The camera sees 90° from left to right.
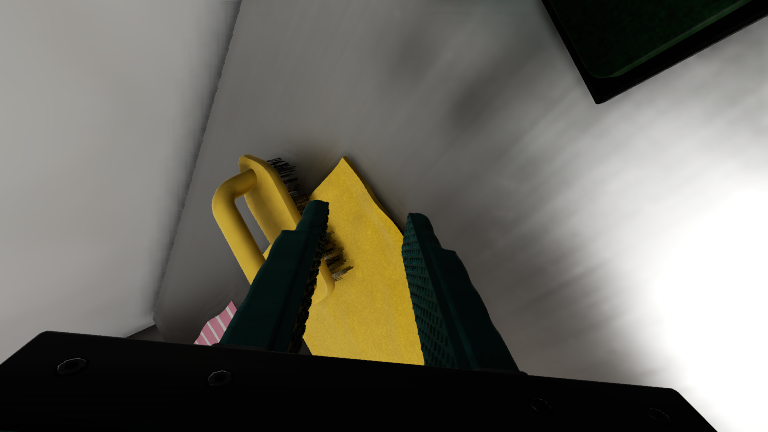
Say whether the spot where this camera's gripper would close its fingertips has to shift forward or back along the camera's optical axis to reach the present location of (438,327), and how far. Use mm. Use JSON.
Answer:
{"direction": "back", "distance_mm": 89}

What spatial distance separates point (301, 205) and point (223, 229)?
7.6cm

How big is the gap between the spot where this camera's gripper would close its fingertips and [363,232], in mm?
140

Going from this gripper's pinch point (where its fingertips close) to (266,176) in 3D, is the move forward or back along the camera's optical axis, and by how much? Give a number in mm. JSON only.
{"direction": "forward", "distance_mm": 151}

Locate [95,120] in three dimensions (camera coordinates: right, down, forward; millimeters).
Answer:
(-294, -97, 392)

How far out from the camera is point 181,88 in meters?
0.43

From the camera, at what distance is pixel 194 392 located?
0.207 ft

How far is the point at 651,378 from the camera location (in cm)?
23.2

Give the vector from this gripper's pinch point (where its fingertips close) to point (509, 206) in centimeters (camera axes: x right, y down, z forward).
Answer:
(9.4, -1.3, 5.0)

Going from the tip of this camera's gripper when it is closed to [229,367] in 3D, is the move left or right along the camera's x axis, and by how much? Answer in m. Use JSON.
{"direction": "left", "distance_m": 0.018}

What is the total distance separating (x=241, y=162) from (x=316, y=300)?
0.508ft

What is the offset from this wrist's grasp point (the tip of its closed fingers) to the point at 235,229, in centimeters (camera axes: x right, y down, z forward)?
(-11.9, 0.5, 12.4)

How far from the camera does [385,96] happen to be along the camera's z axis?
297mm

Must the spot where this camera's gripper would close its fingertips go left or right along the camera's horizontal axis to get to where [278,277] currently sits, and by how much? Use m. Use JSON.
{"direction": "left", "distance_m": 0.024}

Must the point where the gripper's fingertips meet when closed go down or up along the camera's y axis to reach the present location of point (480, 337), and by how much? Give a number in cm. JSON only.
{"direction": "down", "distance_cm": 2.8}

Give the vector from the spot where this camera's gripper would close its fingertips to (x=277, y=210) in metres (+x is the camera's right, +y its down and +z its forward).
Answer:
(-0.091, -0.011, 0.155)

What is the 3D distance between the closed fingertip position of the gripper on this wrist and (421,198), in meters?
0.10

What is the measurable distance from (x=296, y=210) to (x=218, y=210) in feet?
0.22

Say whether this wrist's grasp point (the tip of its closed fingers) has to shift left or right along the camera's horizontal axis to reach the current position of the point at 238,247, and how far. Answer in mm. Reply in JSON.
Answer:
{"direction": "left", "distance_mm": 116}

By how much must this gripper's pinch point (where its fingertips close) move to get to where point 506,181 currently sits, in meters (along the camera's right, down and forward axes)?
(0.091, -0.029, 0.046)
